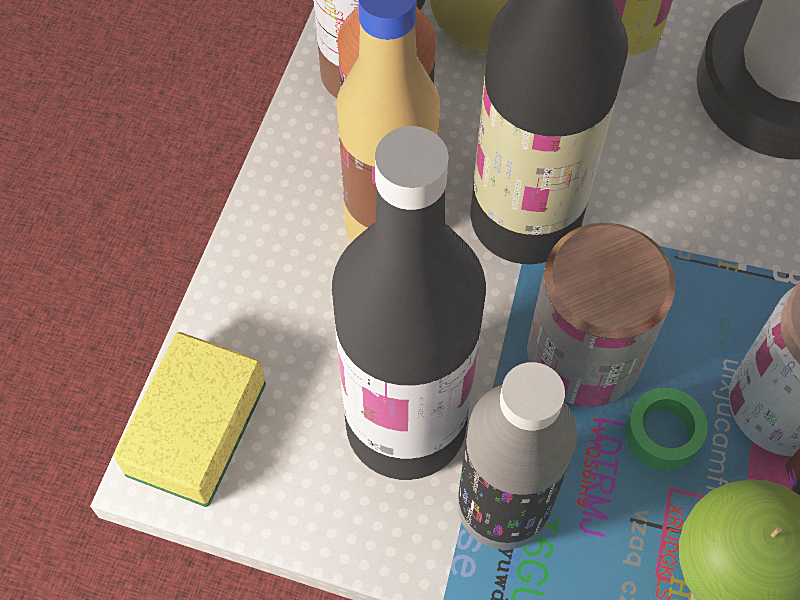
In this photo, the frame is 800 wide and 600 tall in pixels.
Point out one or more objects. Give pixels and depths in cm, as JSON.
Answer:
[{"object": "can", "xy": [600, 310], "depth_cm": 67.7}, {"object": "sponge", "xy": [191, 419], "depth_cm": 72.8}]

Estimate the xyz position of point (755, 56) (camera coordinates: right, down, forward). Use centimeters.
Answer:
(24.2, -16.6, 83.1)

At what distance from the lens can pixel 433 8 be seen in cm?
86.8

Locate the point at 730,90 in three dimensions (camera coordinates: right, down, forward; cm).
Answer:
(22.7, -14.4, 83.9)

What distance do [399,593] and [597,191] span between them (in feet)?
1.015

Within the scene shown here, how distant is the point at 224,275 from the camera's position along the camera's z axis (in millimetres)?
813

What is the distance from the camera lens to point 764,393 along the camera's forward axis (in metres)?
0.706

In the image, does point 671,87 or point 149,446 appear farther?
point 671,87

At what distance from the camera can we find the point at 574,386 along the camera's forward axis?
741 millimetres

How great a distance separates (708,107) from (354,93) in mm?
304

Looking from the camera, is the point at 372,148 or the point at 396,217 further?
the point at 372,148

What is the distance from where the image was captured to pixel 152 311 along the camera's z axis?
5.591 feet

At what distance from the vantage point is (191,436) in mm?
724

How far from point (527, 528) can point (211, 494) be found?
0.627 ft

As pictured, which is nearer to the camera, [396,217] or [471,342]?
[396,217]

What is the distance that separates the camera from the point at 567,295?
2.235ft

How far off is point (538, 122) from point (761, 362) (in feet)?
0.619

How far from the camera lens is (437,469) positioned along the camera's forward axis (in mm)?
748
